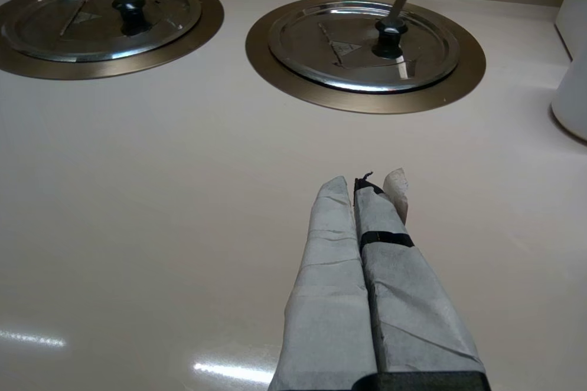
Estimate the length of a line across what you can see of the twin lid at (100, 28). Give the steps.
Physical size ≈ 21.7 cm
Edge pixels: (2, 28), (192, 28)
Size in the image = 192 − 2 = 190 px
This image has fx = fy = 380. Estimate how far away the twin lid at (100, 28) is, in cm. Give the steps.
Depth = focal length × physical size ÷ size in the image = 380 × 21.7 ÷ 190 = 43.4 cm
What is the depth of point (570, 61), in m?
0.46
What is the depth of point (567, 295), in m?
0.26
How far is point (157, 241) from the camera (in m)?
0.27
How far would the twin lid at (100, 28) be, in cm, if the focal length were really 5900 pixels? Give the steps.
Depth = focal length × physical size ÷ size in the image = 5900 × 21.7 ÷ 190 = 673.8 cm
